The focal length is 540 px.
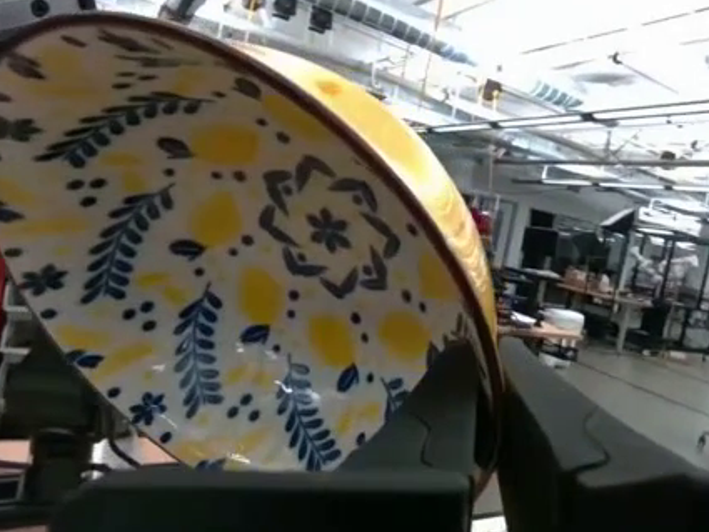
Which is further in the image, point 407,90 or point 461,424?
point 407,90

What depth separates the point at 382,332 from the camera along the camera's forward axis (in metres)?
0.15

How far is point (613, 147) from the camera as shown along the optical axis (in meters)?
5.18

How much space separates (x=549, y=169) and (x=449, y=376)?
575.4cm

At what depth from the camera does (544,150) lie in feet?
17.40

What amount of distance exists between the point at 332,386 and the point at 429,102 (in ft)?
16.86

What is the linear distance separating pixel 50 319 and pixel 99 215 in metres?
0.03

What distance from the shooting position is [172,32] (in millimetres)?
97

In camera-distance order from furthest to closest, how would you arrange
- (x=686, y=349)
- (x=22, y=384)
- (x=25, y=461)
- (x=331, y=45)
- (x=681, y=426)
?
(x=686, y=349) > (x=331, y=45) > (x=681, y=426) > (x=25, y=461) > (x=22, y=384)

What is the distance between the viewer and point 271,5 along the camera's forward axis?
4.38 metres

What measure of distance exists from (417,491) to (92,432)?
0.64 m

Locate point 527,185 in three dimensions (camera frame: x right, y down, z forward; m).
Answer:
(1.795, -0.825, 5.401)

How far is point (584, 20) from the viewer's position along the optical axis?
12.890 ft

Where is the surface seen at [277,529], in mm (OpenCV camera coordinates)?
(-5, 17, 35)

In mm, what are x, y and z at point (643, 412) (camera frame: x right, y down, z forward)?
(2082, 1062, 3657)

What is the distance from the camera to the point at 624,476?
0.05 m

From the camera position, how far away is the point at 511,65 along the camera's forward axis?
4.60 metres

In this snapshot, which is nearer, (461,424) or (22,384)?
(461,424)

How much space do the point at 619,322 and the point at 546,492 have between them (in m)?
6.02

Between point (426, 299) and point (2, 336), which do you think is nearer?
point (426, 299)

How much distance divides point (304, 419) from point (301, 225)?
5.5 cm

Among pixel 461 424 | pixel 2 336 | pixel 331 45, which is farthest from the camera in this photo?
pixel 331 45

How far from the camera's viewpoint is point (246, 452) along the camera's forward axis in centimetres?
15.7
